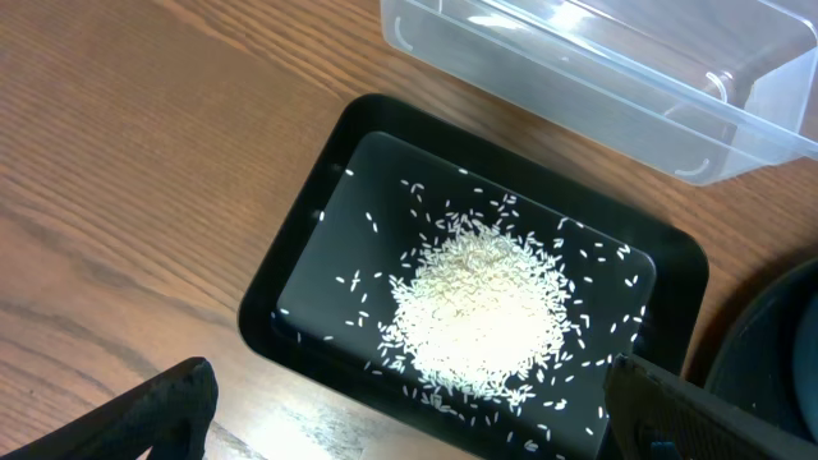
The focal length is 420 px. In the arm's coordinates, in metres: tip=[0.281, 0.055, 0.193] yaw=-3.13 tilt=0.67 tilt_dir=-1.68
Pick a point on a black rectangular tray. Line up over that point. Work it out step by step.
Black rectangular tray: at (381, 127)
Going straight down, the gripper lands at: (382, 338)
Offset right in the picture ≈ -0.004 m
Offset up in the picture ≈ 0.154 m
Picture right, in the arm's axes = (cos(yaw), sin(yaw)) = (cos(-3.13), sin(-3.13)) = (-1.000, -0.012)
Picture up, in the arm's axes = (-sin(yaw), cos(yaw)) = (0.012, -1.000)
Move = offset right * picture right + offset up * picture up = -0.004 * (-1.000, -0.012) + 0.154 * (0.012, -1.000) = (0.006, -0.154) m
Target = tip + move = (0.281, 0.055) + (0.006, -0.154) = (0.287, -0.099) m
Distance to move = sqrt(0.006^2 + (-0.154)^2) = 0.154 m
Lined up already (within 0.02 m)? 0.154 >= 0.02, so no
